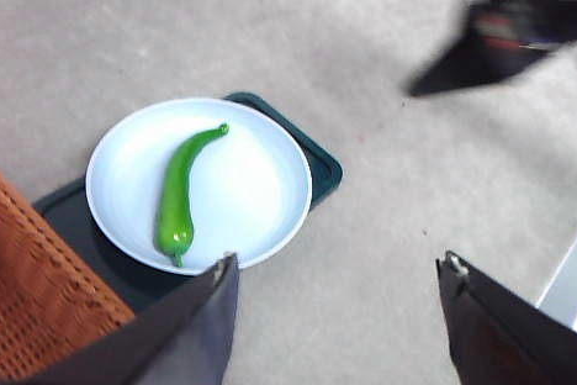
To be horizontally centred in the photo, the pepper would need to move right.
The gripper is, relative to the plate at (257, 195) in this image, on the right.
